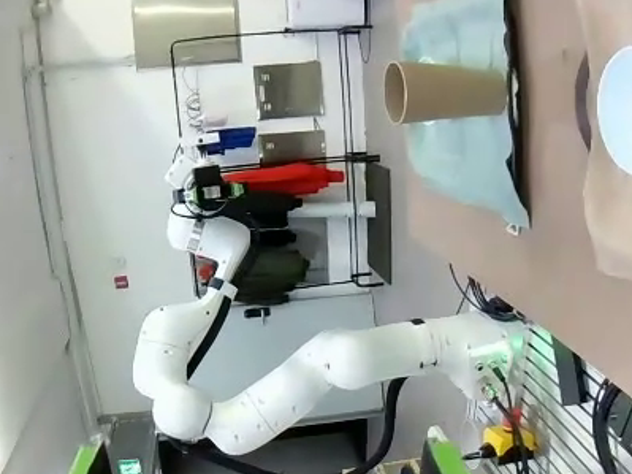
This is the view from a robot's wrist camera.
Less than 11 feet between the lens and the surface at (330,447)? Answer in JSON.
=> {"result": false}
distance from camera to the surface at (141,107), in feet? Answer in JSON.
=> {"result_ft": 13.1}
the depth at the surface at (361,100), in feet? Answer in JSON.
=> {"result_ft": 14.1}
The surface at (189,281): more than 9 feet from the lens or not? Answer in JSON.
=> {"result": true}
